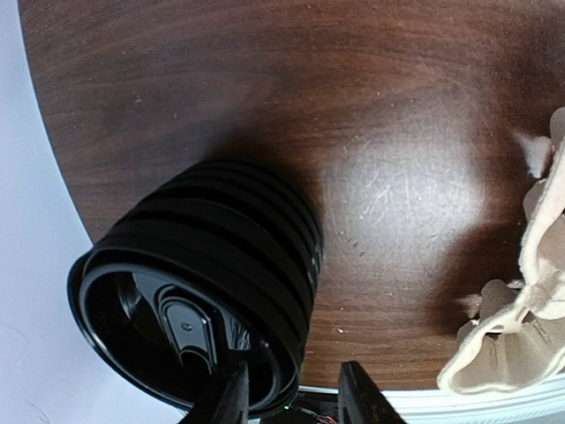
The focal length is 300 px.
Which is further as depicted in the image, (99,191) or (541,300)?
(99,191)

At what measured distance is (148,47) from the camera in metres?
0.12

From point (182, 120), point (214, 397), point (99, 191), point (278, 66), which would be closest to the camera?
point (214, 397)

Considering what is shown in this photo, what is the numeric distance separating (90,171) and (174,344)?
14.3 cm

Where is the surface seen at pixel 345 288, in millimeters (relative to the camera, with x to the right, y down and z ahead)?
(35, 43, 184)

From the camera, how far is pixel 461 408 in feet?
0.84

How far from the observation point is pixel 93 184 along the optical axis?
0.590 ft

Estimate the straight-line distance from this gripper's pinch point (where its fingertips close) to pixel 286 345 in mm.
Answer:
21

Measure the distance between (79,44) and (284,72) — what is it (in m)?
0.13

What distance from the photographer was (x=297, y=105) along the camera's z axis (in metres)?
0.13

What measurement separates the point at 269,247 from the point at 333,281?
97 mm

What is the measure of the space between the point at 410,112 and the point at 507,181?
6.5 cm

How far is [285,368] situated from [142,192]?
144 millimetres

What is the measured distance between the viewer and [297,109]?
0.426 feet

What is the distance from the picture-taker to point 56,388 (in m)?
0.21

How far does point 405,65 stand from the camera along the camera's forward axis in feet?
0.36

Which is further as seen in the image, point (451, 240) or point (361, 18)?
point (451, 240)

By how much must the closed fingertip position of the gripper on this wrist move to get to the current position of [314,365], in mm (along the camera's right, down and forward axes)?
(20, 75, 149)

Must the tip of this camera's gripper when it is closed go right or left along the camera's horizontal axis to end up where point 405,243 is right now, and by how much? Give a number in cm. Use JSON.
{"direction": "right", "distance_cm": 6.3}

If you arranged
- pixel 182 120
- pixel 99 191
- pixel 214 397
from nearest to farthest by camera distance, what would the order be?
pixel 214 397 < pixel 182 120 < pixel 99 191

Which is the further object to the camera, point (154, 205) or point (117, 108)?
point (117, 108)

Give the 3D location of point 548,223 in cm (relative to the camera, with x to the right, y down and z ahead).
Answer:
(10.4, 0.1, 8.9)

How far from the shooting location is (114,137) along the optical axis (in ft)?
0.51

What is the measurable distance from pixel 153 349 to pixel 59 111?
0.17 m

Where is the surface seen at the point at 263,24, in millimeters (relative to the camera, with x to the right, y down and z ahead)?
(-12, -86, 111)

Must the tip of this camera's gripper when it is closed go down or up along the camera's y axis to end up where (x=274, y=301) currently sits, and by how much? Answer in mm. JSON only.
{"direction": "up", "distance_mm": 29}

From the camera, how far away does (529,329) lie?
0.529ft
